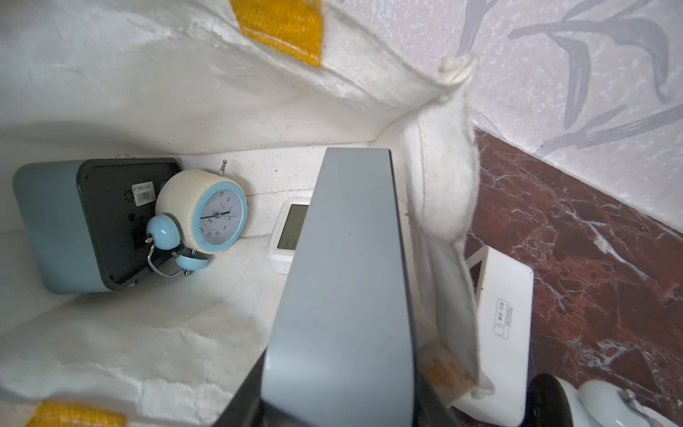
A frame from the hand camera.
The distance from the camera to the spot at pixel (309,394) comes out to 6 centimetres.
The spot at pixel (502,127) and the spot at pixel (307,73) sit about 48 centimetres from each other.
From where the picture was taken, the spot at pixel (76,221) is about 18 centimetres away.
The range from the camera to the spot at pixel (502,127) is 46 centimetres.
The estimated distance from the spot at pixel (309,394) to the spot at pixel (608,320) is 40 centimetres.
